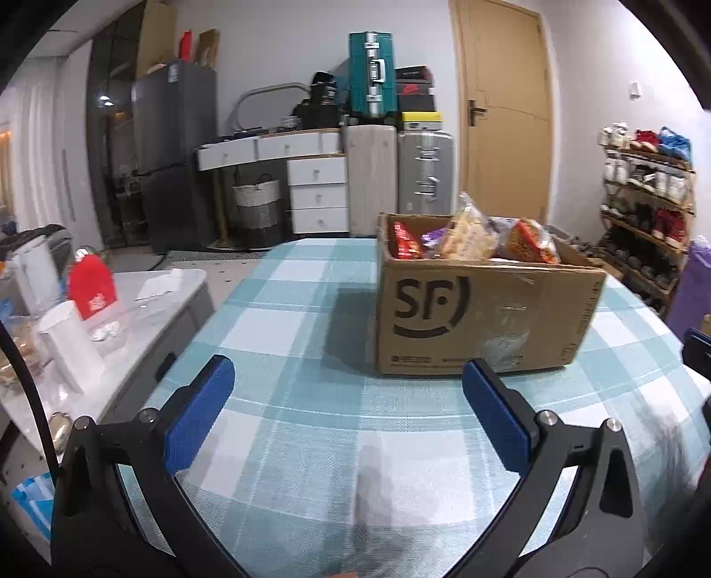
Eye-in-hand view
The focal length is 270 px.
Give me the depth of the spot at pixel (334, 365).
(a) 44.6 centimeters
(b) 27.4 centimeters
b
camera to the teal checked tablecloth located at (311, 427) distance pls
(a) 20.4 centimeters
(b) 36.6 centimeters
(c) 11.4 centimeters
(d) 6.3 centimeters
a
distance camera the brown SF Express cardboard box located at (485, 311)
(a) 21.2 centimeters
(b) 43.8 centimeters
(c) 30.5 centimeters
a
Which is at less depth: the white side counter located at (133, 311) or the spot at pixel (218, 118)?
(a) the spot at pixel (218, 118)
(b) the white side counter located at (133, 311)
b
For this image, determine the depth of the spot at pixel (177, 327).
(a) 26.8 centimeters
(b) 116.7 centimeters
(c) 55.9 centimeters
c
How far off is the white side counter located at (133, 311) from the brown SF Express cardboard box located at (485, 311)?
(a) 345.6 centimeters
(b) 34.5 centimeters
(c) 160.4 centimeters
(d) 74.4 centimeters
d
